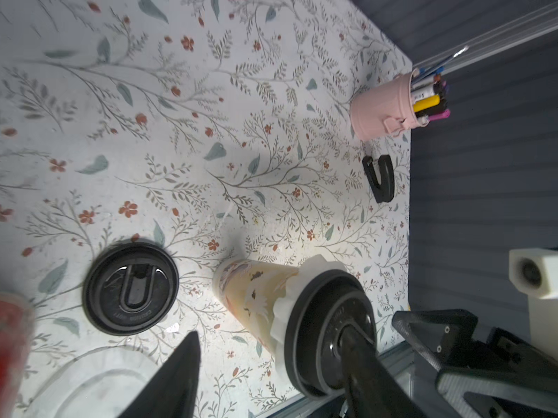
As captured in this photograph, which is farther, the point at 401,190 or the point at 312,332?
the point at 401,190

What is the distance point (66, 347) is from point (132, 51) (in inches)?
11.29

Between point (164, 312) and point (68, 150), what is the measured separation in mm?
180

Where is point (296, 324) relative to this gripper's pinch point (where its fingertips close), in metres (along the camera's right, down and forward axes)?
(0.016, 0.024, 0.067)

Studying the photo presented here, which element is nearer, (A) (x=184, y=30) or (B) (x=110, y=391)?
(B) (x=110, y=391)

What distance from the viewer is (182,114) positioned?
27.9cm

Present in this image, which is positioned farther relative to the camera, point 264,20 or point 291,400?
point 291,400

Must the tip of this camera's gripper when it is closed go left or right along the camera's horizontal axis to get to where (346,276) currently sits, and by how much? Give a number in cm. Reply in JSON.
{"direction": "right", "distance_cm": 5.7}

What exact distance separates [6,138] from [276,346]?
27.4 cm

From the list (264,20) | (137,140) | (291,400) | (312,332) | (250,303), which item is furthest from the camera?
(291,400)

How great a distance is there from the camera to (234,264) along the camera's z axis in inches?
11.22

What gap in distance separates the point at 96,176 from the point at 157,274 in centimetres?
11.1

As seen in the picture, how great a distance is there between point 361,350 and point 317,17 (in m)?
0.510

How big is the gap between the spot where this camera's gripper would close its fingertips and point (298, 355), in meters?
0.083

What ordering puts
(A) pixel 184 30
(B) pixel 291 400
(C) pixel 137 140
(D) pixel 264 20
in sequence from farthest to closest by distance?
(B) pixel 291 400 > (D) pixel 264 20 > (A) pixel 184 30 > (C) pixel 137 140

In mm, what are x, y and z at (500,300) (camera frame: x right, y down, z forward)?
(491, 190, 543)

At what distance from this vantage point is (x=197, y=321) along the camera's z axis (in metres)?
0.289

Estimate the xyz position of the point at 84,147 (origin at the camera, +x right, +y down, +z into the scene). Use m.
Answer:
(-0.190, -0.056, 0.220)

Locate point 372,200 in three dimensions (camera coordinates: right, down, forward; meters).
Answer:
(0.207, -0.018, 0.536)

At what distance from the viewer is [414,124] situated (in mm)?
424

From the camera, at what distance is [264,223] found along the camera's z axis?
35.3cm

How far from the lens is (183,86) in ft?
0.916

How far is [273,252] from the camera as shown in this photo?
36.3 centimetres

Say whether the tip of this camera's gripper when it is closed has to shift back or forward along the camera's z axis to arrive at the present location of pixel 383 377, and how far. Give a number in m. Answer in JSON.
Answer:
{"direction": "back", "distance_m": 0.025}

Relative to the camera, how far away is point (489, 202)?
1.857 ft

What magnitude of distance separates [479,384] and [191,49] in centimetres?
38.6

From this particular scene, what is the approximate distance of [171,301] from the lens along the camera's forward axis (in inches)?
10.32
